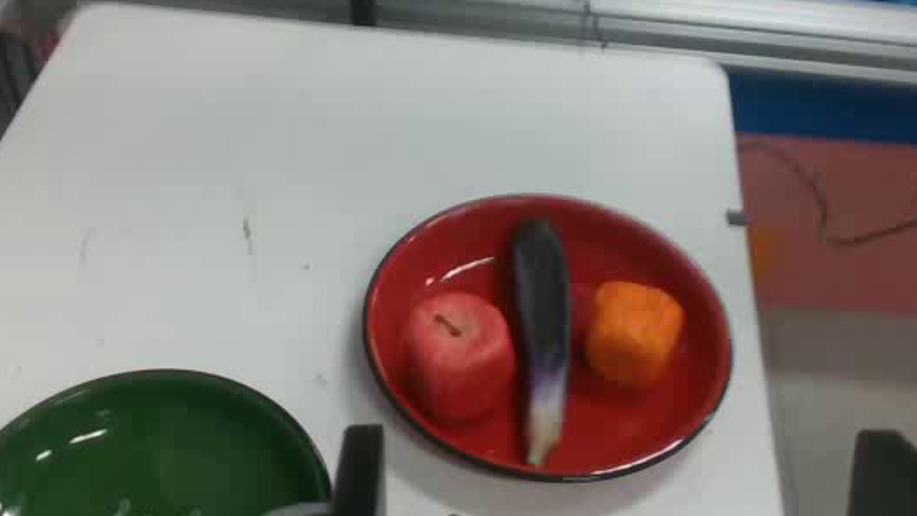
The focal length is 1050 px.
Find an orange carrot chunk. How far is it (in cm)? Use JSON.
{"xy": [633, 332], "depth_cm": 66.0}
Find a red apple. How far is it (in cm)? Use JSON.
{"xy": [459, 357], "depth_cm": 63.1}
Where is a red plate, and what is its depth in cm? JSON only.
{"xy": [646, 426], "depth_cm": 67.4}
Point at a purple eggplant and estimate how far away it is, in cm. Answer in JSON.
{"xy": [540, 332], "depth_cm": 69.0}
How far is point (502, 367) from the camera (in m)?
0.644
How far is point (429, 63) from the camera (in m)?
0.934
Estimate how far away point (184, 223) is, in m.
0.790
